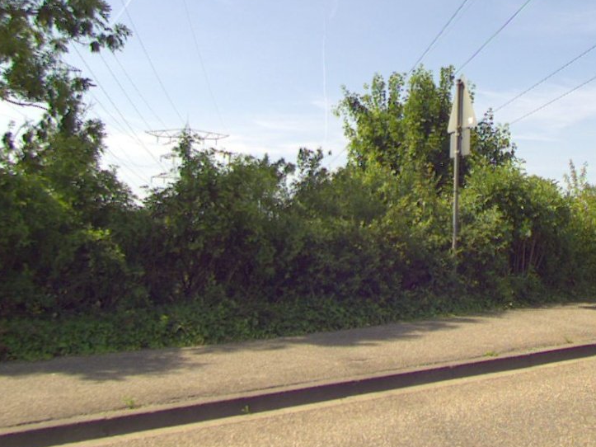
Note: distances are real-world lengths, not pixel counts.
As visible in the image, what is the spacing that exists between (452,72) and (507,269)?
1231cm

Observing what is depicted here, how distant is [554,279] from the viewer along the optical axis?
12.3 m

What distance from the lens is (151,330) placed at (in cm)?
799

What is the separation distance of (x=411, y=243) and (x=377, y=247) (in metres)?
0.64

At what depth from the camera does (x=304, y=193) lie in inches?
417

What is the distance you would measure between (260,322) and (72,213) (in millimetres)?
2260

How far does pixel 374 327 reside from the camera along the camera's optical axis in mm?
9233

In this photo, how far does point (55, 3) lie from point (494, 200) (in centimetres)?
645

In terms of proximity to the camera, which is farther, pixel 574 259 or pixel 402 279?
pixel 574 259

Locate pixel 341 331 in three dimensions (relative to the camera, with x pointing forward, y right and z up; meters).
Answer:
(8.96, 0.48, -1.13)

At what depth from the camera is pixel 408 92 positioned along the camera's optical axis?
22.7 metres

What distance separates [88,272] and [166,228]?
3.06ft

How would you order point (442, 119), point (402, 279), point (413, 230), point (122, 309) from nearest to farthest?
point (122, 309) → point (402, 279) → point (413, 230) → point (442, 119)

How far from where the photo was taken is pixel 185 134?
9.81m

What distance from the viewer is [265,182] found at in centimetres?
955

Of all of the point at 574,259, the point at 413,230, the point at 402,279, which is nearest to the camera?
the point at 402,279

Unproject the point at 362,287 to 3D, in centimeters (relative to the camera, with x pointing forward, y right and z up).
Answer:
(967, 77, -72)

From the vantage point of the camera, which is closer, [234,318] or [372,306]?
[234,318]

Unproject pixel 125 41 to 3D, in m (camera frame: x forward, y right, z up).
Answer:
(13.11, -2.73, 2.80)

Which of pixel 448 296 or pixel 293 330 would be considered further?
pixel 448 296

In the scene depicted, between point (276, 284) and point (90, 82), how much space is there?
599cm

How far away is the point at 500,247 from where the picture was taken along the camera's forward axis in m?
11.3

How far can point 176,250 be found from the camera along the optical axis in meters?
8.76
